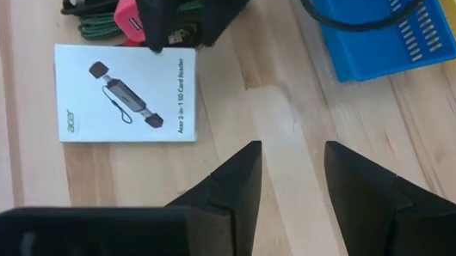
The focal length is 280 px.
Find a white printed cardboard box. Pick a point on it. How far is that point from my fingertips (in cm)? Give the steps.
Where the fingertips would meet: at (296, 151), depth ≈ 10.9 cm
White printed cardboard box: at (126, 87), depth ≈ 24.3 cm
Ahead = object depth − fingertip depth = 24.3 − 10.9 = 13.4 cm
Right of the fingertips ≈ -13.5 cm
Down from the fingertips ≈ -3.3 cm
Straight-line distance = √(ahead² + right² + down²) = √(13.4² + (-13.5)² + (-3.3)²) = 19.3 cm
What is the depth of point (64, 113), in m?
0.238
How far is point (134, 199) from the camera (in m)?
0.252
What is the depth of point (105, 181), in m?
0.253
